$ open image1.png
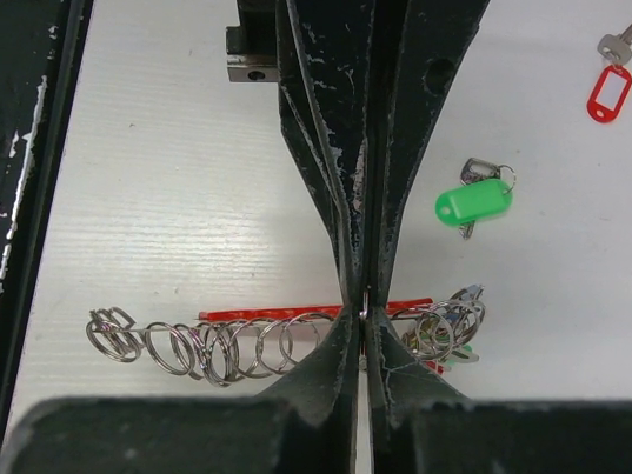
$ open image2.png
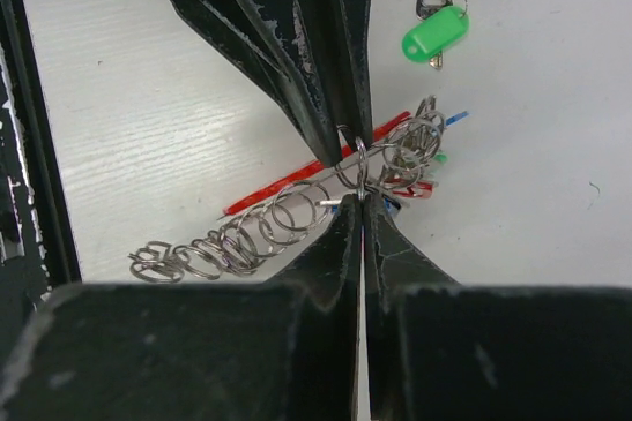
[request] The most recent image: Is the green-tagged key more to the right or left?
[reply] Right.
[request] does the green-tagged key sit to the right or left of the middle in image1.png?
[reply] Right.
